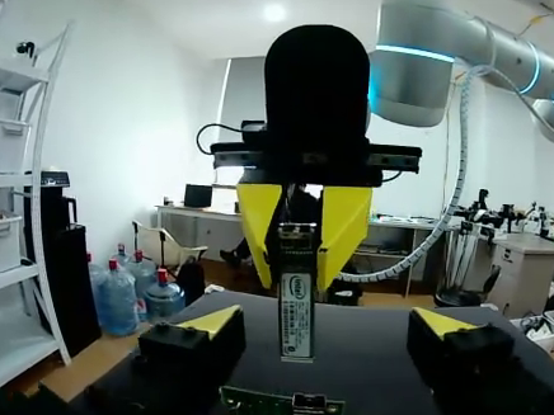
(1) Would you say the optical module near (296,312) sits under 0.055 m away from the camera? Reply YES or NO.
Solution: NO.
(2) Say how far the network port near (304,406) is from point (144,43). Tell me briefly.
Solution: Best guess: 2.79 m.
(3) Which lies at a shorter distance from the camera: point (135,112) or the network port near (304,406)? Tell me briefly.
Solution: Pretty sure it's the network port near (304,406).
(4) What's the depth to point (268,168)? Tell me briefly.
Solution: About 0.17 m from the camera.
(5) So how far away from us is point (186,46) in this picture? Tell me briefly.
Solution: Roughly 2.59 m.
